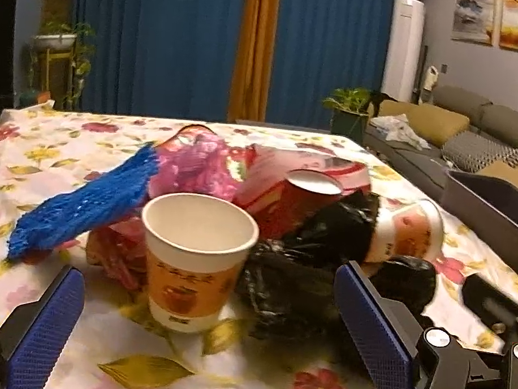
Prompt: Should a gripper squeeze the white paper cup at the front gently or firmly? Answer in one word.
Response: Gently

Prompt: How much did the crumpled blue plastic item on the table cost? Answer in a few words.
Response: Can't tell from the photo.

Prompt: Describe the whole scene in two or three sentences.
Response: A table with a floral cloth holds paper cups and a clutter of crumpled plastic in blue, pink, red and black, with gripper fingers in the foreground. Behind it is a living room with dark blue curtains, an orange-brown drape, potted plants and a grey sofa with cushions.

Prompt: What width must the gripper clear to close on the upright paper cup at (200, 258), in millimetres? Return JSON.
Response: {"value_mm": 61}

